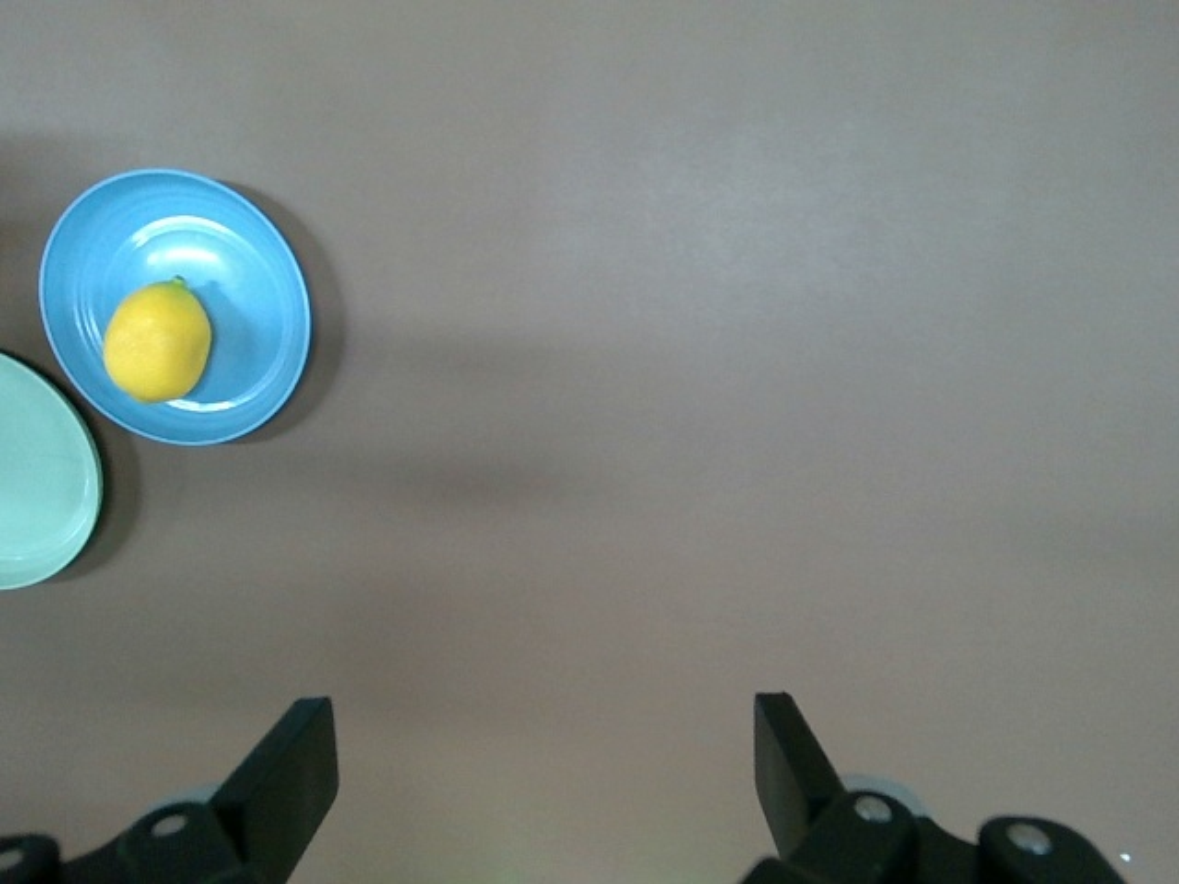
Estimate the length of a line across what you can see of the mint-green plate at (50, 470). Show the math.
True span ≈ 15.7 cm
Endpoints: (50, 383), (50, 575)
Span in pixels = 575 - 383 = 192 px
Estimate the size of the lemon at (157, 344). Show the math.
True span ≈ 7.7 cm
Endpoints: (132, 293), (183, 395)
Span in pixels = sqrt((183 - 132)^2 + (395 - 293)^2) = 114 px
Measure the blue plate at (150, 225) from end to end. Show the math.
True span ≈ 20.3 cm
Endpoints: (73, 205), (278, 409)
Span in pixels = sqrt((278 - 73)^2 + (409 - 205)^2) = 289 px
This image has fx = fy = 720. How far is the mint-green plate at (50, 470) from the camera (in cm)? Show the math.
Depth = focal length * true span / span in pixels = 720 * 15.7 / 192 = 58.9 cm
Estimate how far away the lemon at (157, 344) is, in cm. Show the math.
Depth = focal length * true span / span in pixels = 720 * 7.7 / 114 = 48.6 cm
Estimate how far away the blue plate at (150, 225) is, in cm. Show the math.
Depth = focal length * true span / span in pixels = 720 * 20.3 / 289 = 50.6 cm
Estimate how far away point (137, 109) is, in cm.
51.4
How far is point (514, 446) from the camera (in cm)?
56.0
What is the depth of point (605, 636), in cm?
59.3
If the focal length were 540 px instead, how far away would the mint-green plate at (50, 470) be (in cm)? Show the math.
Depth = focal length * true span / span in pixels = 540 * 15.7 / 192 = 44.2 cm
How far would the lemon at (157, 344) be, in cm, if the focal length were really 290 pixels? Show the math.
Depth = focal length * true span / span in pixels = 290 * 7.7 / 114 = 19.6 cm
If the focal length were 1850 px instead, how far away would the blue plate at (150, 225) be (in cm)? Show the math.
Depth = focal length * true span / span in pixels = 1850 * 20.3 / 289 = 129.9 cm
